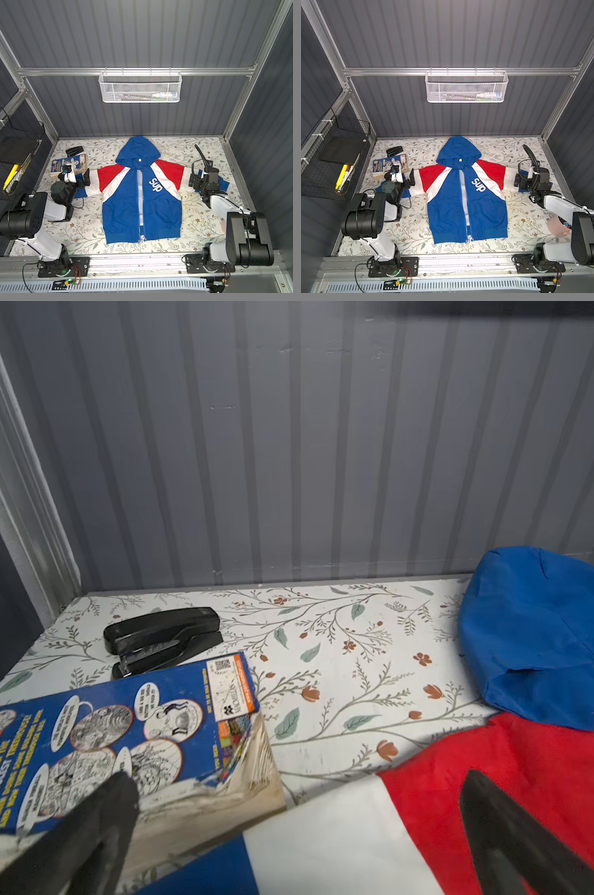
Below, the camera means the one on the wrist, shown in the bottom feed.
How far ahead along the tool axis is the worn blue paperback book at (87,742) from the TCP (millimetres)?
92 millimetres
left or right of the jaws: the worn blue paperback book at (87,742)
Left
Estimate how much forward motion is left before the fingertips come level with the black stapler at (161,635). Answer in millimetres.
189 millimetres
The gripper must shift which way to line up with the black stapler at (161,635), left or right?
Left
